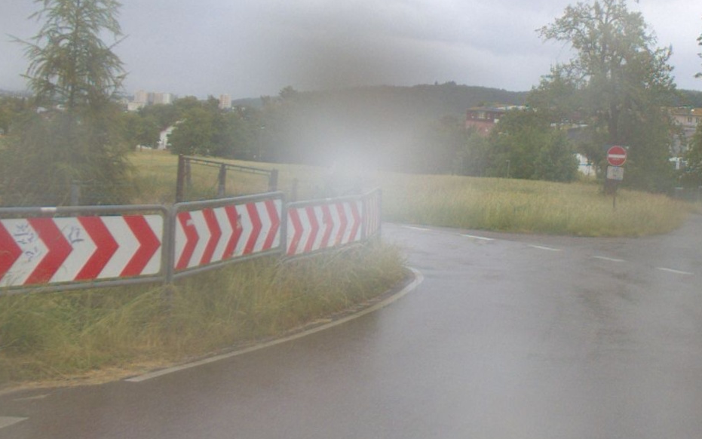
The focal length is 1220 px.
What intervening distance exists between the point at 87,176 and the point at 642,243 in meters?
16.0

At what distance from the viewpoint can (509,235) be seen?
32996 millimetres

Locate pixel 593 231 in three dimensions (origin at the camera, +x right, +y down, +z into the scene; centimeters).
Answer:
(698, 36, 3459)

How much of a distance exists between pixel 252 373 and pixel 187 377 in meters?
0.68

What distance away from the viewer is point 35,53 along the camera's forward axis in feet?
77.2

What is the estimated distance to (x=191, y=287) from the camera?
1167 centimetres

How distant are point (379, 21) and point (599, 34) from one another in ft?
76.5

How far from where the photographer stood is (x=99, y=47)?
23762 mm

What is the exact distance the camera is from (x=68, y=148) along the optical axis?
23300mm

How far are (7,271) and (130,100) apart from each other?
1434 cm

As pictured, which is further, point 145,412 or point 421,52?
point 421,52

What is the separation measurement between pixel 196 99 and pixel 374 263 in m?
5.15

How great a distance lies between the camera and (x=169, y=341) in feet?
36.0

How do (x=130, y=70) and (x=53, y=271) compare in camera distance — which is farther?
(x=130, y=70)

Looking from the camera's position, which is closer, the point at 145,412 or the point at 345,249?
the point at 145,412

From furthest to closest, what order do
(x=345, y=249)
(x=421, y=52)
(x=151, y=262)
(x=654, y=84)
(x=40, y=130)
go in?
(x=654, y=84)
(x=421, y=52)
(x=40, y=130)
(x=345, y=249)
(x=151, y=262)

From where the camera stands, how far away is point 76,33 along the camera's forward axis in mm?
23185

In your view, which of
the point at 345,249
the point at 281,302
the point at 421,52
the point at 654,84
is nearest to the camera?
the point at 281,302

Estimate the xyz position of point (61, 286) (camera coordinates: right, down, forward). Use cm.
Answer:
(-231, 50, 1019)

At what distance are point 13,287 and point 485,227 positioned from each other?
25163mm

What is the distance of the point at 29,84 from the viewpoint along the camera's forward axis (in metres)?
23.9

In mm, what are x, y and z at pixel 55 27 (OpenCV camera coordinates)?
(-5464, -3424, 23425)

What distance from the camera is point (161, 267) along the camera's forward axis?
36.3 ft
